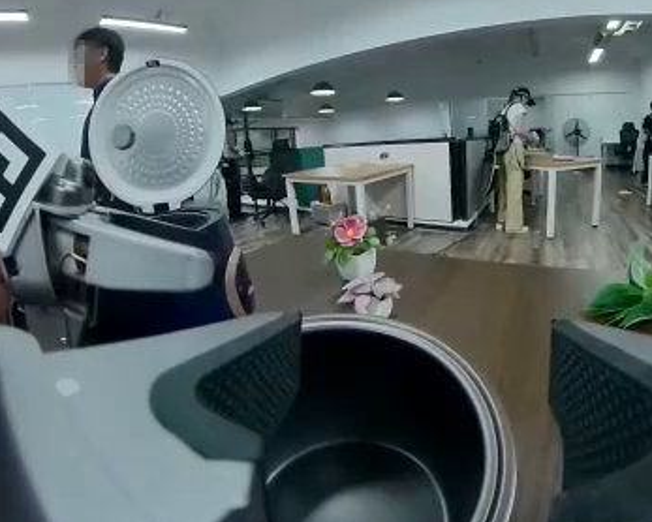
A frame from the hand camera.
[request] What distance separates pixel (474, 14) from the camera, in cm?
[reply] 168.9cm.
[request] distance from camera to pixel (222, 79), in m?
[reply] 4.625m.
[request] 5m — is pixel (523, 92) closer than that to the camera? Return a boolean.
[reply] True
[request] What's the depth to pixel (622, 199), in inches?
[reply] 95.3in.
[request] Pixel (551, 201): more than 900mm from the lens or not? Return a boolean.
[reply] True
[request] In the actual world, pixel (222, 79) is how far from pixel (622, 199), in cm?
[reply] 690.5cm.
